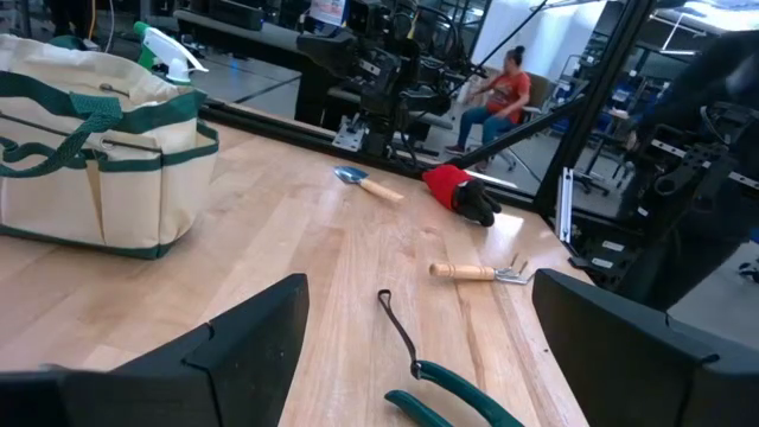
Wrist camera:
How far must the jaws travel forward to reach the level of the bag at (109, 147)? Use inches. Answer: Roughly 6.6 in
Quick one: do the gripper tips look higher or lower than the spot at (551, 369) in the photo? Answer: Higher
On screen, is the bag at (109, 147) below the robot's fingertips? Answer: No
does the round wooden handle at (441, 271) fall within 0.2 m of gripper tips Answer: No
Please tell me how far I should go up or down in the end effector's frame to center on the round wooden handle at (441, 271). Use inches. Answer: 6.1 in down
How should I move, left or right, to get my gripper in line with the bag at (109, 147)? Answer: Left
